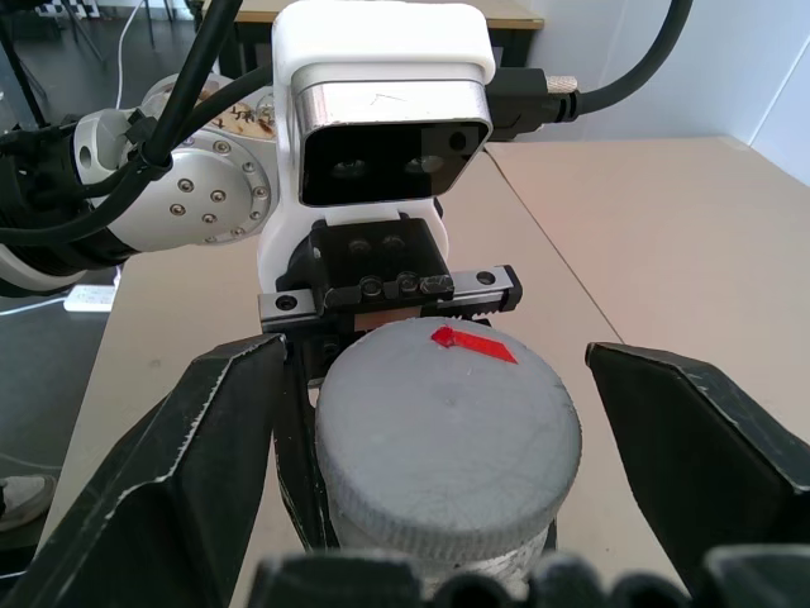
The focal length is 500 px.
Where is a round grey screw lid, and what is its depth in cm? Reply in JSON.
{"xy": [451, 446], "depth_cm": 8.1}
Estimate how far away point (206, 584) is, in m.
0.063
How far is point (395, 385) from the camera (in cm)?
9.1
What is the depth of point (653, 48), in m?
0.134
